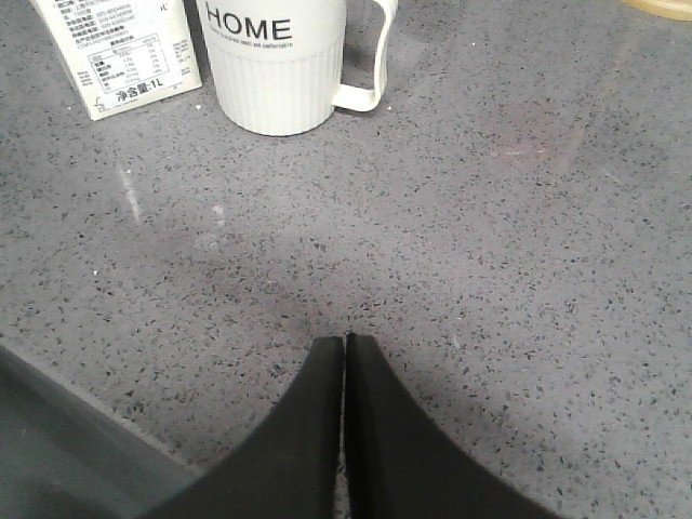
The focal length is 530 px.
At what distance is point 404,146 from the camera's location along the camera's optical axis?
12.51 inches

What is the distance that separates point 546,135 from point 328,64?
14.2 centimetres

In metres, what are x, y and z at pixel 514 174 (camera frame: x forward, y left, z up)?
(0.310, -0.099, 0.042)

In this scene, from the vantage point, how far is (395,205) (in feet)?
0.955

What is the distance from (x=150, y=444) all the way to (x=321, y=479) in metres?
0.176

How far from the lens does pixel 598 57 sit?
383mm

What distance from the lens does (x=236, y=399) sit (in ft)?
0.738

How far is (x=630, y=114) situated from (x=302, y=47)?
0.220 m

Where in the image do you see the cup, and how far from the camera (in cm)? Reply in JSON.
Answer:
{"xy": [279, 60], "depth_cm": 27.5}

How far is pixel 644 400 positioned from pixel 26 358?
0.269m

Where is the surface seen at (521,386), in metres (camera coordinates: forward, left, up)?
(0.235, -0.079, -0.061)

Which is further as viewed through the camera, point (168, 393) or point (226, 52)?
point (226, 52)

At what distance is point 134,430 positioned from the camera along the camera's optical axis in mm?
218

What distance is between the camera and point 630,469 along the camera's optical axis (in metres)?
0.218

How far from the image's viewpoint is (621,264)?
0.277 metres

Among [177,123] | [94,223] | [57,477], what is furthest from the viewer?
[177,123]

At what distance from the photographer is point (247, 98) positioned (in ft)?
0.976

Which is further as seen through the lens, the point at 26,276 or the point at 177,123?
the point at 177,123
